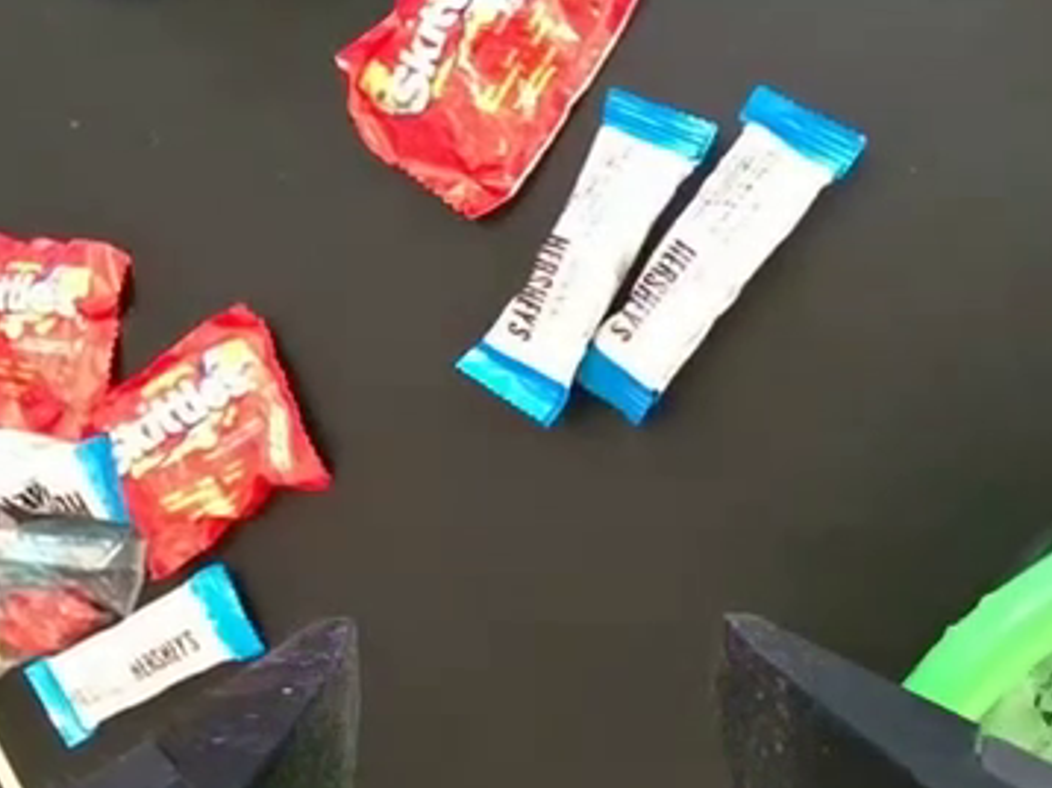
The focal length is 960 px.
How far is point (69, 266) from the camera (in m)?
0.347
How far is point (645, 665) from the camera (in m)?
0.284
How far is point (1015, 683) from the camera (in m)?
0.132
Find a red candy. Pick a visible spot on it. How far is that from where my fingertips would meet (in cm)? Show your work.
Where the fingertips would meet: pixel (552, 654), depth ~ 10.9 cm
Red candy: pixel (24, 371), depth ~ 35.2 cm
Forward = object depth - fingertip depth = 35.2 - 10.9 = 24.3 cm
Right of the fingertips ~ -17.2 cm
Down from the fingertips ~ -6.3 cm
Total distance = sqrt(forward**2 + right**2 + down**2) = sqrt(24.3**2 + (-17.2)**2 + (-6.3)**2) = 30.4 cm
